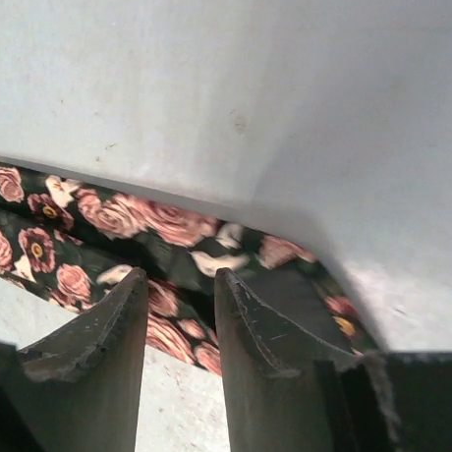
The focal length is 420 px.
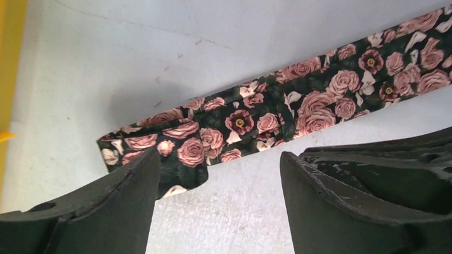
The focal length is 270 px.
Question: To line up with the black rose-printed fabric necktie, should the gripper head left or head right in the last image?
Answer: right

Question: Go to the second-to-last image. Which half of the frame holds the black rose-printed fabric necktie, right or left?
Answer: left

